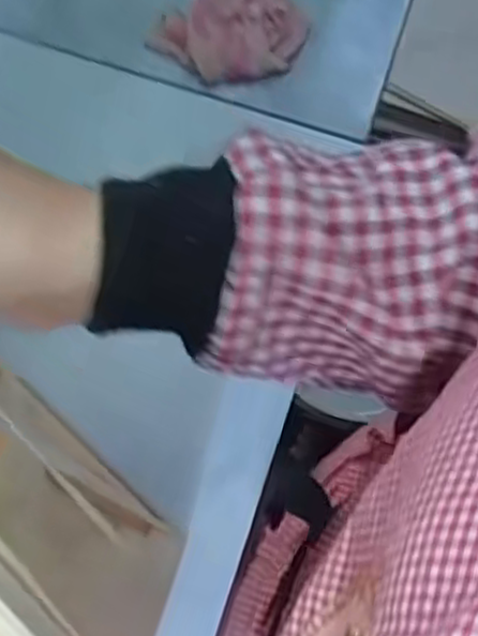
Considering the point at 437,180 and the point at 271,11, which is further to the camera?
the point at 271,11

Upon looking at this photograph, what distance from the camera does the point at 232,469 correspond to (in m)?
0.594

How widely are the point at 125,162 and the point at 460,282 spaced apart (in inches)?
18.94

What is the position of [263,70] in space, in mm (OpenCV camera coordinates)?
(19, -199, 633)

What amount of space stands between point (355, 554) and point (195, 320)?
0.322ft

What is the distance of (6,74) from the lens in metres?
0.678

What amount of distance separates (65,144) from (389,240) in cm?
49.8

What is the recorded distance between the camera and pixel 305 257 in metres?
0.253

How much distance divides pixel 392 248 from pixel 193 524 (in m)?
0.379

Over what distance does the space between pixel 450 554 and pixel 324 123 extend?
0.501 metres

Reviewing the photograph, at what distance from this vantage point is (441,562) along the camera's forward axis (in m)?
0.192

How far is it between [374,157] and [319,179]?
0.077 ft

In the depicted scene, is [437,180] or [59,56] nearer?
[437,180]

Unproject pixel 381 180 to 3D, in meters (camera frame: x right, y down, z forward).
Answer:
(0.050, -0.048, 0.276)

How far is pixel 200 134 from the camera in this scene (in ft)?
2.203

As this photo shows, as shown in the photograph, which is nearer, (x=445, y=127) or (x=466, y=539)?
(x=466, y=539)

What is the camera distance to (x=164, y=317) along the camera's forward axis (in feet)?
0.958

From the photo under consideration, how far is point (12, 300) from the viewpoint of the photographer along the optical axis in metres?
0.251

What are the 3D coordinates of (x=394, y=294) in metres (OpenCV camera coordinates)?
(0.054, -0.008, 0.275)

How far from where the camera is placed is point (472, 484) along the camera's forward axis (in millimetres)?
196

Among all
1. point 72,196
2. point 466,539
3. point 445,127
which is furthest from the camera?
point 445,127

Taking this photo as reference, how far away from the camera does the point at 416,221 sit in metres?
0.270

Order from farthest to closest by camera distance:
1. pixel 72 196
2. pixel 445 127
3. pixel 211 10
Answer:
pixel 445 127 > pixel 211 10 > pixel 72 196
